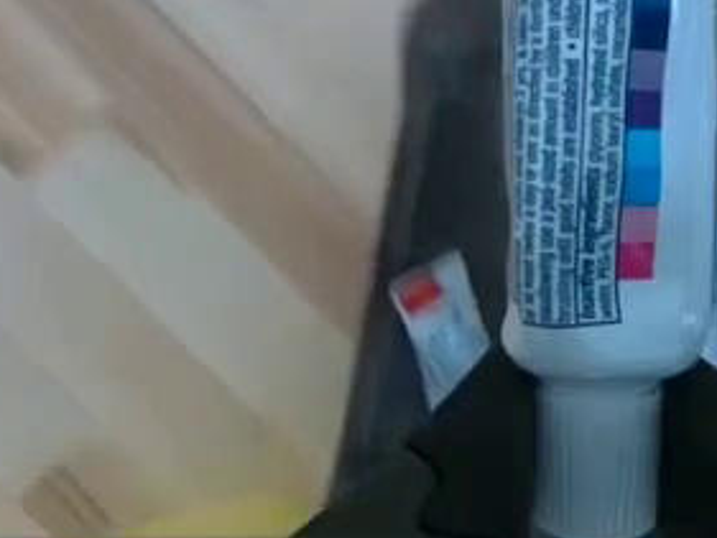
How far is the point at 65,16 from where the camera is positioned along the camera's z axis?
0.308 m

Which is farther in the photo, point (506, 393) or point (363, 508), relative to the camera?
point (506, 393)

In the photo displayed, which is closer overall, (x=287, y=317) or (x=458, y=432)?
(x=458, y=432)

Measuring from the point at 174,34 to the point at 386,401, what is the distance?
15.2 cm

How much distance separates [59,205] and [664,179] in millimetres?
275

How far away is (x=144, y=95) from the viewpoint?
309mm

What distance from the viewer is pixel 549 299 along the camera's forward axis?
0.083 metres

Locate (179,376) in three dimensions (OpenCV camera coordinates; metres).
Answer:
(-0.063, 0.039, 0.322)

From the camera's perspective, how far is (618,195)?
7.9cm

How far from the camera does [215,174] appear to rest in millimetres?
310

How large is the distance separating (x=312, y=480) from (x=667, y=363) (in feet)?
0.831

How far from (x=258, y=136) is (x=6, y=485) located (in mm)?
159

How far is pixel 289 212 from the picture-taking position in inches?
12.17

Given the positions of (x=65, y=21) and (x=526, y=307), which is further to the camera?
(x=65, y=21)

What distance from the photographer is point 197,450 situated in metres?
0.325

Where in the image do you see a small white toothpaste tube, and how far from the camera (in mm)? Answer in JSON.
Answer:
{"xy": [606, 54], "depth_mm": 77}

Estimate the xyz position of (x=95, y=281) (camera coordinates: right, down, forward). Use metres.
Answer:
(-0.092, 0.004, 0.320)

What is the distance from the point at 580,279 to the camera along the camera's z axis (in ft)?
0.268
